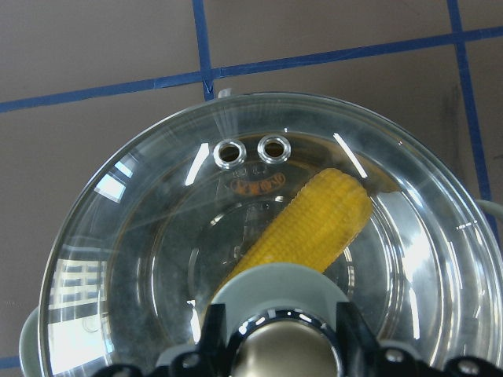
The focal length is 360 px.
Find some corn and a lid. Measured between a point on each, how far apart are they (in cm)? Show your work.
Corn: pixel (331, 210), depth: about 24.2 cm
Lid: pixel (163, 221), depth: about 25.9 cm
Offset across the image: about 11.7 cm
Depth offset = 25.9 - 24.2 = 1.7 cm
Total distance = sqrt(offset across the image^2 + depth offset^2) = sqrt(11.7^2 + 1.7^2) = 11.8 cm
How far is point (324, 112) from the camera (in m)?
0.215
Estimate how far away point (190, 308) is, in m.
0.290
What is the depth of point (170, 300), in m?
0.277
